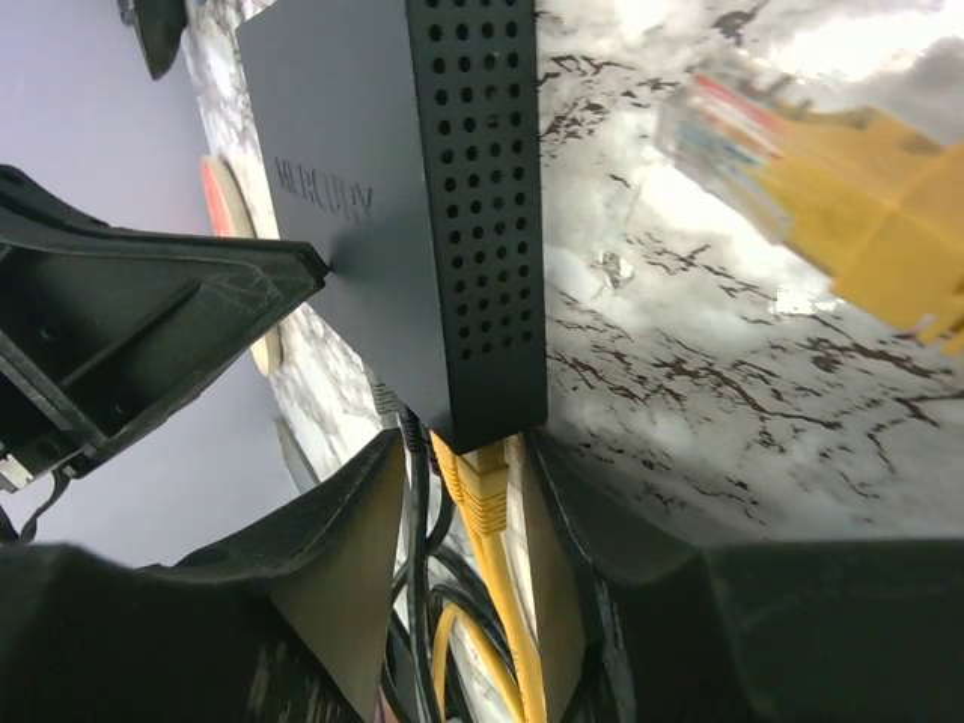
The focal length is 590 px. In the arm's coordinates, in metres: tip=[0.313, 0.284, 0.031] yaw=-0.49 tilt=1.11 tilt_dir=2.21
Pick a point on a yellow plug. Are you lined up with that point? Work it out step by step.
Yellow plug: at (487, 487)
Where the gripper would land if lowered vertically: (461, 442)
Error right in the image ≈ 0.007 m
Error up in the image ≈ -0.011 m
Image right, in the arm's axes = (cos(yaw), sin(yaw)) = (cos(-0.49), sin(-0.49)) = (0.882, -0.471)
Image up, in the arm's axes = (-sin(yaw), cos(yaw)) = (0.471, 0.882)
Move = error right × image right + error up × image up = 0.007 × (0.882, -0.471) + (-0.011) × (0.471, 0.882) = (0.001, -0.013) m
Target = tip + move = (0.313, 0.284) + (0.001, -0.013) = (0.314, 0.271) m
Distance to move = √(0.001² + (-0.013)²) = 0.013 m
Lined up (within 0.02 m)? 0.013 < 0.02, so yes
